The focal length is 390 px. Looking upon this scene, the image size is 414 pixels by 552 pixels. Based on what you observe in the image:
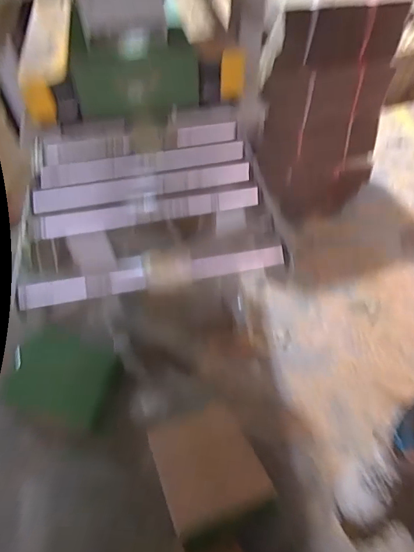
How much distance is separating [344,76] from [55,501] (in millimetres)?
1424

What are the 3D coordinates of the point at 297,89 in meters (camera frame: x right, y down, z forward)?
(0.298, -0.615, 1.288)

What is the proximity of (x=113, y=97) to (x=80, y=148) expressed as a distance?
3.95 inches

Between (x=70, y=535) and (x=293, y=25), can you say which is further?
(x=293, y=25)

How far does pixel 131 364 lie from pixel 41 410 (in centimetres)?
23.9

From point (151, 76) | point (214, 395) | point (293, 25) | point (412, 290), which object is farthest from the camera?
point (412, 290)

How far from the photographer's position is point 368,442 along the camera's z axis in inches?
36.30

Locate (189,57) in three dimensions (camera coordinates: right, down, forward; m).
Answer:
(-0.029, -0.361, 0.645)

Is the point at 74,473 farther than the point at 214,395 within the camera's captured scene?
No

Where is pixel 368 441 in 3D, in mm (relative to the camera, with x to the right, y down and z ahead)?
(382, 393, 924)

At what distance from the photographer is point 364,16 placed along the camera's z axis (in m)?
1.12

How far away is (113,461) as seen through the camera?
89.0cm

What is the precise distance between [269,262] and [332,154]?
1.17 meters

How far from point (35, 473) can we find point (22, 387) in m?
0.21

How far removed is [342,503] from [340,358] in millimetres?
370

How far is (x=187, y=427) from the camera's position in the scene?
3.013 feet

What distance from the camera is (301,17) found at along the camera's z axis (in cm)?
108.7

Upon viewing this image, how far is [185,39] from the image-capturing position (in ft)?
2.33

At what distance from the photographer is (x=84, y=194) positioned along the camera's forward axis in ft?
1.82

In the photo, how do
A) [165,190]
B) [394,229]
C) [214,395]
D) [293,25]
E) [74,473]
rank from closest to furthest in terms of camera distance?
[165,190]
[74,473]
[214,395]
[293,25]
[394,229]

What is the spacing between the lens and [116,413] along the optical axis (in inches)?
38.30

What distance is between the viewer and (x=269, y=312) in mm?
1140

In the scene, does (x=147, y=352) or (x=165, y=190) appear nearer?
(x=165, y=190)
